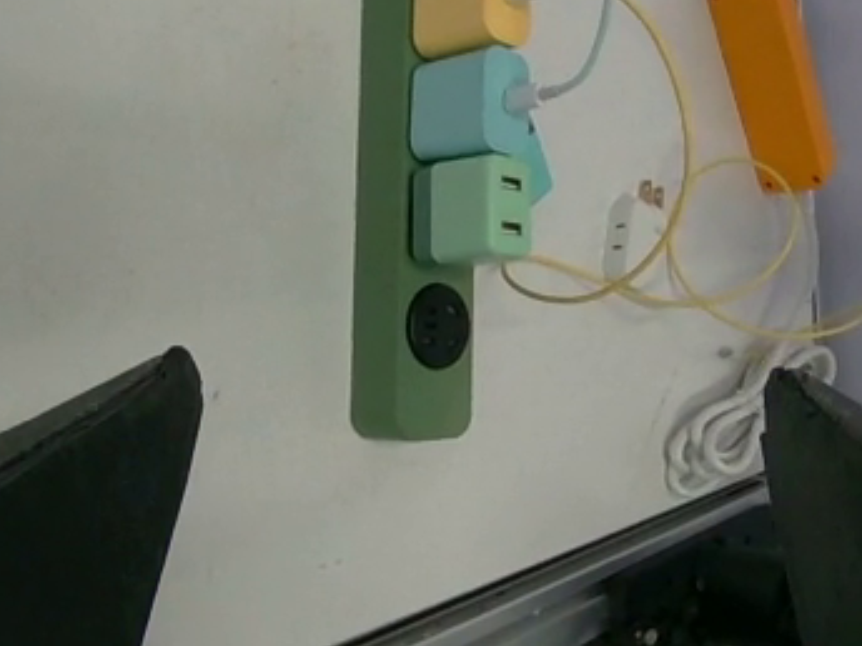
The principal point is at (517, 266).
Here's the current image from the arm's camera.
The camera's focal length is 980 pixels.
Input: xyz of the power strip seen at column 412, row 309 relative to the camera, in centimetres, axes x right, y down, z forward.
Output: [-4.4, 1.8, 40.7]
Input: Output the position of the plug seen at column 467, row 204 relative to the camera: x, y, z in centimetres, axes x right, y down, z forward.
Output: [-2.0, -2.4, 38.3]
